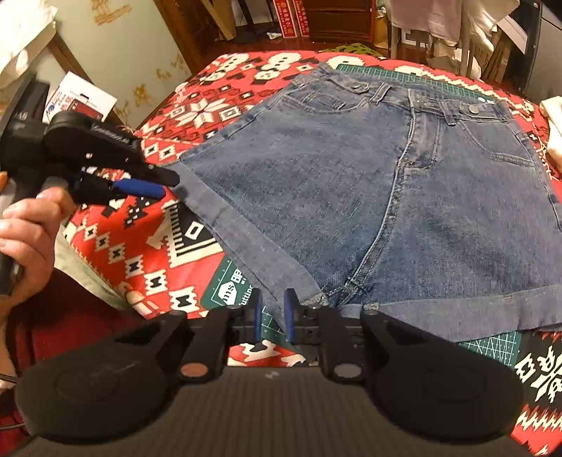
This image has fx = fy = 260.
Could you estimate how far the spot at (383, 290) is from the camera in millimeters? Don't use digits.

One hundred eighty-seven millimetres

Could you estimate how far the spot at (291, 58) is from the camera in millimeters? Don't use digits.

Four hundred forty-three millimetres

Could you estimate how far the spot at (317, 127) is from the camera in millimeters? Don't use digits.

Two hundred ninety-three millimetres

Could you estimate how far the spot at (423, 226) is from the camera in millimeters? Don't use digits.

Two hundred millimetres

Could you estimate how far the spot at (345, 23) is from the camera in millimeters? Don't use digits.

One thousand three hundred five millimetres

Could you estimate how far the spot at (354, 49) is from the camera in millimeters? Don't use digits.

One thousand two hundred sixty millimetres

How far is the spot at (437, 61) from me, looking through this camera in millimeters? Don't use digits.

One thousand thirty-one millimetres

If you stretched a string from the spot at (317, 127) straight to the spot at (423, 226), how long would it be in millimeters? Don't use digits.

One hundred seventy-one millimetres

